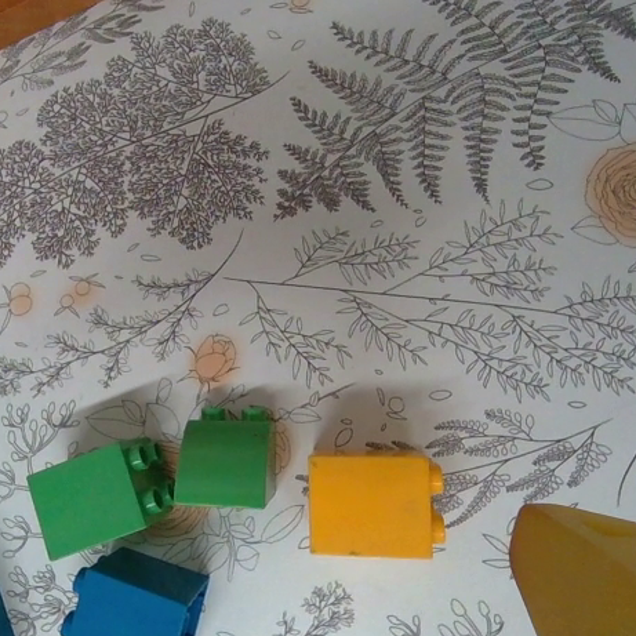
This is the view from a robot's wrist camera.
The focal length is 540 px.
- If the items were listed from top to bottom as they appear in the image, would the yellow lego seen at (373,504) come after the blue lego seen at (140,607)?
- No
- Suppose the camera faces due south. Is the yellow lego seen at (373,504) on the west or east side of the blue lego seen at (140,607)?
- West
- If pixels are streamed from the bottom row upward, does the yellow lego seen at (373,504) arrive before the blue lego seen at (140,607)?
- No
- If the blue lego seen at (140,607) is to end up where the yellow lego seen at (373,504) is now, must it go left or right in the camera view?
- Right
